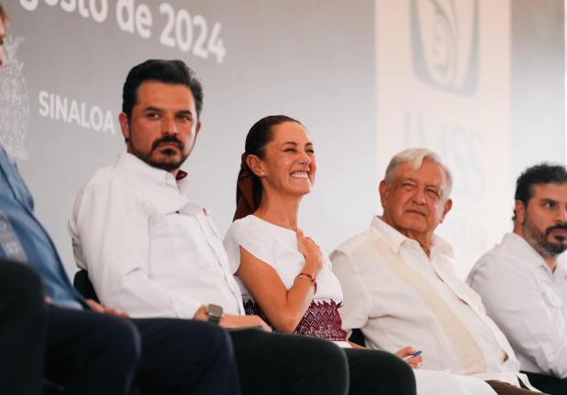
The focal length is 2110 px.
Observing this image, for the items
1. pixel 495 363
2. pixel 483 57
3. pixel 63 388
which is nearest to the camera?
pixel 63 388

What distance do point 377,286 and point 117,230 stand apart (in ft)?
7.80

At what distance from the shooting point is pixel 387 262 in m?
7.64

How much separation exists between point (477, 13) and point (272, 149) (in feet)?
19.5

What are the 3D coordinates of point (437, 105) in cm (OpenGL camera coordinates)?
(86, 51, -1180)

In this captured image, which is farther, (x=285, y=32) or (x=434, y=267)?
(x=285, y=32)

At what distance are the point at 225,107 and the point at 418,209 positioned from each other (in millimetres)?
1190

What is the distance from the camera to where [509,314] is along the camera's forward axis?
848 cm

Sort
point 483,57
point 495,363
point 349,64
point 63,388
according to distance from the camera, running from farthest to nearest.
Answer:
point 483,57, point 349,64, point 495,363, point 63,388

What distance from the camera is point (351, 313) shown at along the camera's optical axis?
7340mm

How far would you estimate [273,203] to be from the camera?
699 cm

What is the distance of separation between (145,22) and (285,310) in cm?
211

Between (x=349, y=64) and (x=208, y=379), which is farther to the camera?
(x=349, y=64)

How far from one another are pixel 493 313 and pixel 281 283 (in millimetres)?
2382

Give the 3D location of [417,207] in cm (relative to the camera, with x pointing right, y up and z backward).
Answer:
(52, -4, -812)

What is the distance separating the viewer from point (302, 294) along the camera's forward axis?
630cm

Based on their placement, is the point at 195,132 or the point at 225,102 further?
the point at 225,102

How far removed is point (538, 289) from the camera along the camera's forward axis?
8.76 meters

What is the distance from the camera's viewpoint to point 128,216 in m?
5.34

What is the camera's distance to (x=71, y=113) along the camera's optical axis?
7328 millimetres

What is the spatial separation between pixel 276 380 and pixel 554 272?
4.40 m

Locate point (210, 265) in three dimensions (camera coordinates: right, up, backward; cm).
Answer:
(-19, -18, -563)

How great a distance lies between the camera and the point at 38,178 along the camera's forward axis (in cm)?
705
